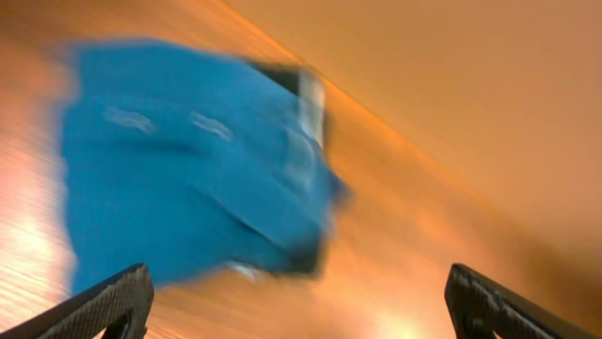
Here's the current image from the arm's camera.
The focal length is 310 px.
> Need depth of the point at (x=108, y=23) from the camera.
around 44.1 centimetres
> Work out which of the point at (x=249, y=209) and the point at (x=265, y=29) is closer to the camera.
the point at (x=249, y=209)
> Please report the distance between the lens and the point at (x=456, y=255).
around 63.2 centimetres
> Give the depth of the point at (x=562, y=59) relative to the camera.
around 43.5 centimetres
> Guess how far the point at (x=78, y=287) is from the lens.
around 33.5 centimetres
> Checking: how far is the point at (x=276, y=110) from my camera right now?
around 31.4 centimetres
